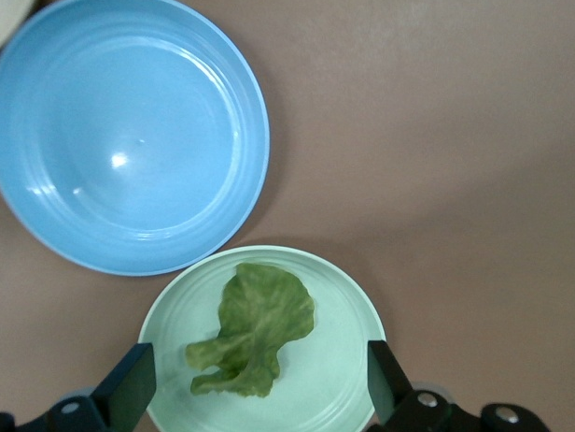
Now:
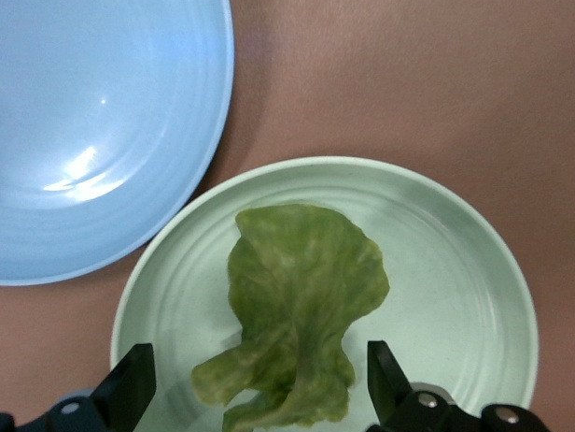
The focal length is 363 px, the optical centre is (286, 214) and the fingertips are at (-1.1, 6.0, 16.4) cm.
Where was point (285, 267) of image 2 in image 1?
[257, 303]
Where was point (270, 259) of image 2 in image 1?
[250, 295]
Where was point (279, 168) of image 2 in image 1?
[268, 249]
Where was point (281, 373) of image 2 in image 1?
[237, 361]
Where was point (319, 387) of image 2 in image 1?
[258, 374]
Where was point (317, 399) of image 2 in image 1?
[255, 380]
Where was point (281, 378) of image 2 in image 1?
[236, 364]
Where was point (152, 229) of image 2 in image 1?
[189, 262]
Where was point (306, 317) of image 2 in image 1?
[261, 333]
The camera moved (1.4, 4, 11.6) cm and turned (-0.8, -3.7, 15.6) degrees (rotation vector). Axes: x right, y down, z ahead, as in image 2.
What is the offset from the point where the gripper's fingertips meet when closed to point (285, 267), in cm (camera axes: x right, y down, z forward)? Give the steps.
In image 1: (257, 303)
Lens distortion: small
With the camera's turn undone = (257, 303) rotated by (0.8, 3.7, -15.6) degrees = (304, 299)
Shift in y = 299 - 267 = 32 px
Pixels from centre = 299 - 214 = 85 px
Depth = (focal length × move down - pixels from centre × move ahead) / shift = (363 × 4 - 85 × 11.6) / 32 = (1452 - 986) / 32 = 466 / 32 = 14.6 cm
Right of the camera = (x - centre x) × depth / focal length = (285 - 286) × 14.6 / 363 = 0.0 cm
Down from the camera = (y - centre y) × depth / focal length = (267 - 214) × 14.6 / 363 = 2.1 cm
Offset = (right, down, depth) - fingertips = (0.0, 2.1, 14.6) - (-1.1, 6.0, 16.4) = (1.1, -3.9, -1.8) cm
Between the fingers? no
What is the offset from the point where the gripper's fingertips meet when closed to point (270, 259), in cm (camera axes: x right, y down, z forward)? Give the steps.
In image 1: (250, 295)
Lens distortion: small
With the camera's turn undone = (250, 295) rotated by (0.8, 3.7, -15.6) degrees = (296, 293)
Shift in y = 293 - 259 = 34 px
Pixels from centre = 293 - 214 = 79 px
Depth = (focal length × move down - pixels from centre × move ahead) / shift = (363 × 4 - 79 × 11.6) / 34 = (1452 - 916.4) / 34 = 535.6 / 34 = 15.8 cm
Right of the camera = (x - centre x) × depth / focal length = (270 - 286) × 15.8 / 363 = -0.7 cm
Down from the camera = (y - centre y) × depth / focal length = (259 - 214) × 15.8 / 363 = 2.0 cm
Offset = (right, down, depth) - fingertips = (-0.7, 2.0, 15.8) - (-1.1, 6.0, 16.4) = (0.4, -4.0, -0.6) cm
Between the fingers? no
